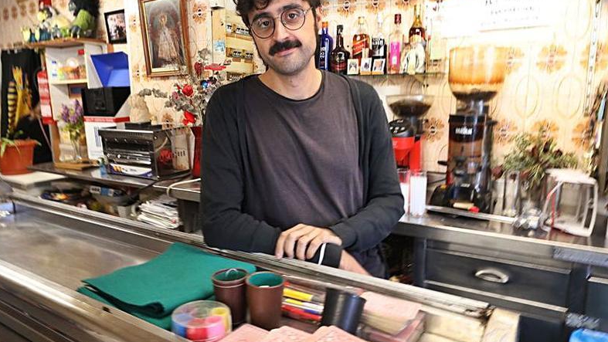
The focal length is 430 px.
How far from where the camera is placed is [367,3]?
7.98 feet

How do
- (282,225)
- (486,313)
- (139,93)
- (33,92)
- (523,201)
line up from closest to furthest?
(486,313), (282,225), (523,201), (139,93), (33,92)

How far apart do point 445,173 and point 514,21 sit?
0.82 metres

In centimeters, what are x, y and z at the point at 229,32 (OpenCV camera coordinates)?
(-49, -91, 279)

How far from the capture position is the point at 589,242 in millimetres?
1571

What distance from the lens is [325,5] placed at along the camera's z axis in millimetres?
2533

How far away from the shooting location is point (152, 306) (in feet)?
2.65

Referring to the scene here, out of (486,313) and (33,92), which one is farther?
(33,92)

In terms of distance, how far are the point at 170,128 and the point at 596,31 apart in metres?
2.39

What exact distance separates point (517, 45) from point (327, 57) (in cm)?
97

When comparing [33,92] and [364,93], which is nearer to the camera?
[364,93]

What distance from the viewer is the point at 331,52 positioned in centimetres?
249

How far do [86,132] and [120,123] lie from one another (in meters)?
0.37

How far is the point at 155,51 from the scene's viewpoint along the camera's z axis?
10.3 ft

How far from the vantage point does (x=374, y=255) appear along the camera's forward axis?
1.46 metres

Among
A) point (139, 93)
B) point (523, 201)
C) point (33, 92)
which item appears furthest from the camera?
point (33, 92)

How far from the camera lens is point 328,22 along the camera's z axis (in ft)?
8.39

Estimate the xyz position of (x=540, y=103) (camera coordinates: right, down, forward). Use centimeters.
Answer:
(115, -33, 212)

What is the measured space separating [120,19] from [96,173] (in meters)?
1.29

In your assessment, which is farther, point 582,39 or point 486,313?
point 582,39

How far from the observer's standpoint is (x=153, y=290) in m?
0.87

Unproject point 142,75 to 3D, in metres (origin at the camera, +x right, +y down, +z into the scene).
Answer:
(-1.26, -0.75, 3.30)

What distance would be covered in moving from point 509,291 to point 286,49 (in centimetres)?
127
